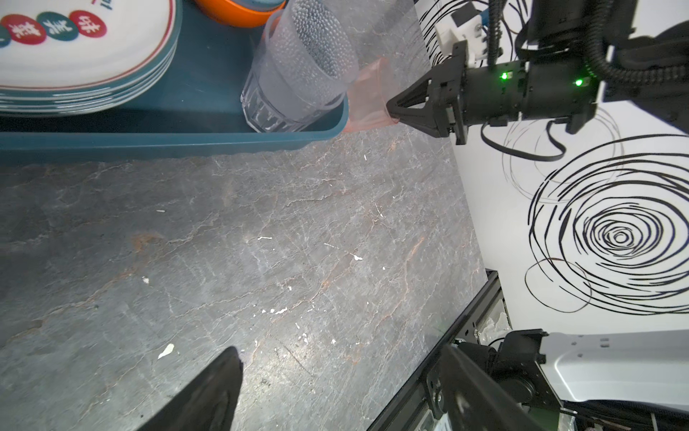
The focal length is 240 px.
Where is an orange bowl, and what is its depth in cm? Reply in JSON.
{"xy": [230, 15], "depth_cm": 22.4}
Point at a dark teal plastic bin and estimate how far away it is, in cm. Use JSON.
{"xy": [185, 119], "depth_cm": 22.2}
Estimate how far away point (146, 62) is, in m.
0.173
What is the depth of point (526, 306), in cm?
61.3
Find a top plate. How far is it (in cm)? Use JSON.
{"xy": [73, 45], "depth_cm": 16.1}
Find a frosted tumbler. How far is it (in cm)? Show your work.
Pixel: (305, 66)
Endpoints: (255, 54), (348, 86)
Span in pixels = sqrt((348 - 255)^2 + (86 - 54)^2) = 98 px
Actual span ≈ 8.2 cm
Distance = focal length * actual span / span in pixels = 240 * 8.2 / 98 = 20.1 cm
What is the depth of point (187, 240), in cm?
21.2
